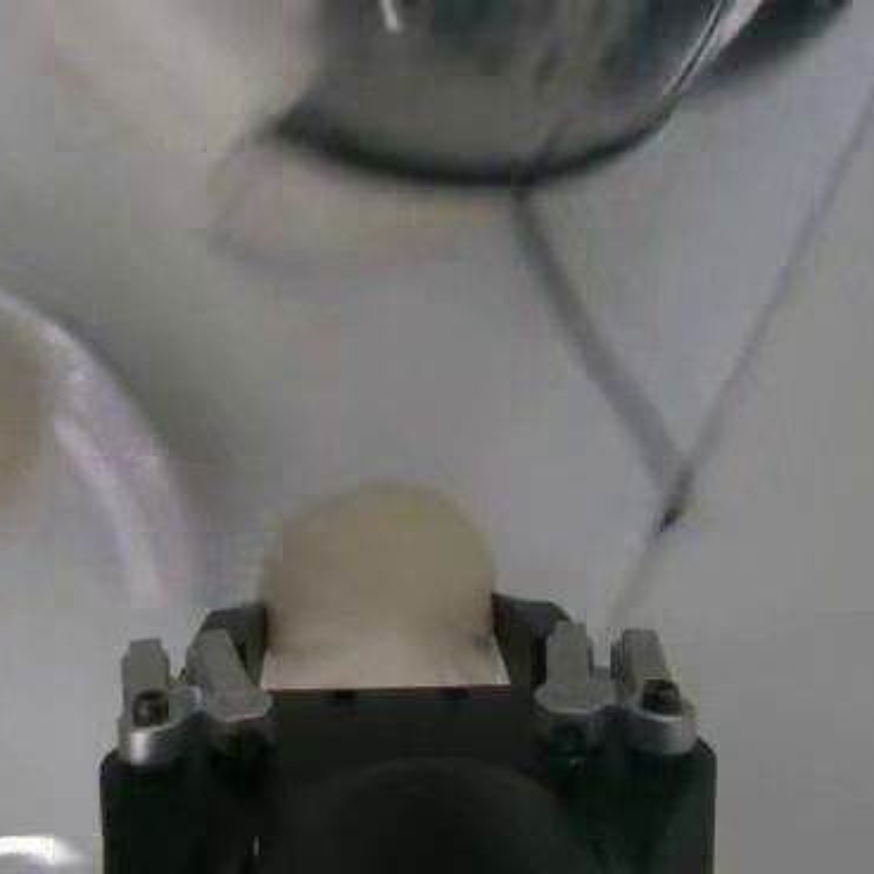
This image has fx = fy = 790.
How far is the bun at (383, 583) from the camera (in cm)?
23.4
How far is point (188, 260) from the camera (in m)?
0.387
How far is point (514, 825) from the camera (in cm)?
12.4
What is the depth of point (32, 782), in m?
0.353
